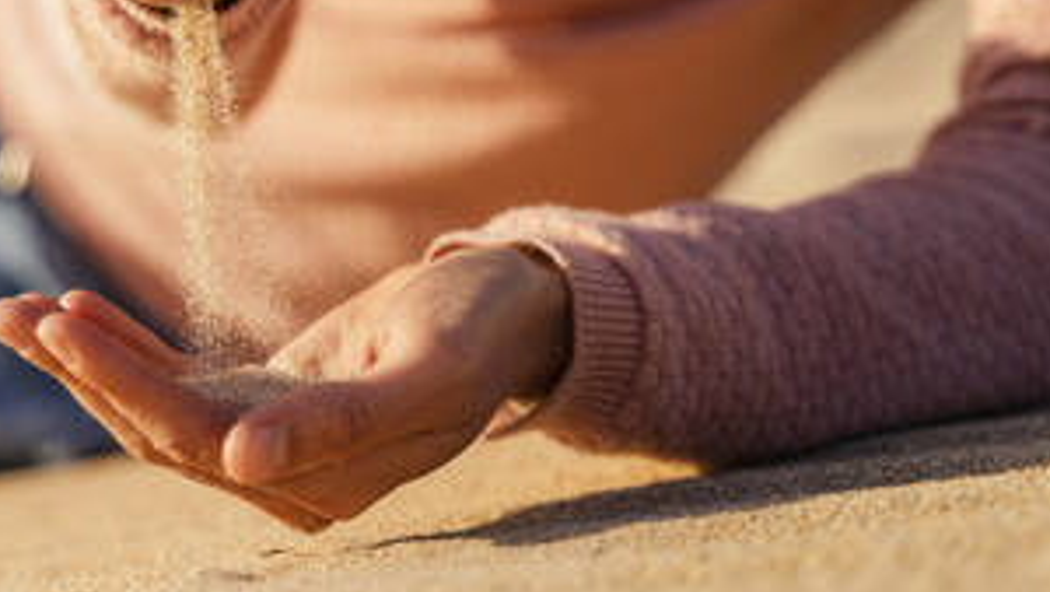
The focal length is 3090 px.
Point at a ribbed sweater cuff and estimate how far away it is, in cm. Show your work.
Position in the image: (589, 341)
Opposite edges: (547, 239), (607, 446)
Size in the image = sqrt((607 - 547)**2 + (446 - 239)**2) = 216 px
Physical size ~ 6.2 cm
Depth = focal length * physical size / size in the image = 3090 * 6.2 / 216 = 88.7 cm
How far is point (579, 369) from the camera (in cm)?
88.5
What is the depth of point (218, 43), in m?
0.923
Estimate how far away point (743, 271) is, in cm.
92.6
